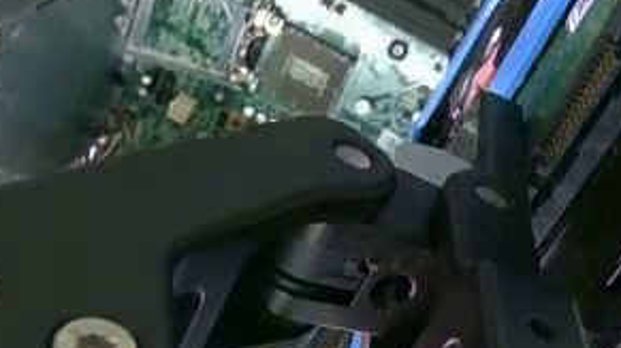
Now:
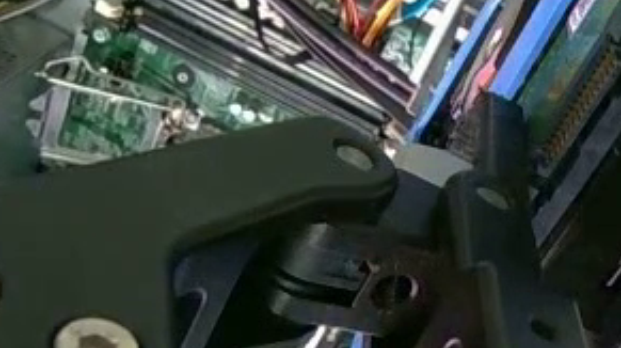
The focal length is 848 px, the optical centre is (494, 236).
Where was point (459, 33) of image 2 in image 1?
out of view
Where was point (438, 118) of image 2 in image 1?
on the gripper
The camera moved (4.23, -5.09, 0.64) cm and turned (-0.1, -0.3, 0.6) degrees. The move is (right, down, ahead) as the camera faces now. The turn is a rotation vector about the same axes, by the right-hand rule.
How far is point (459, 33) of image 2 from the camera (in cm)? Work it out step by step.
Match in image 1: out of view, so can't triangulate
Depth by eye ~ 27.8 cm
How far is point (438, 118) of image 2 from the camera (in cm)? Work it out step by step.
Match in image 1: it moves with the camera, so can't triangulate
Depth by eye ~ 20.1 cm
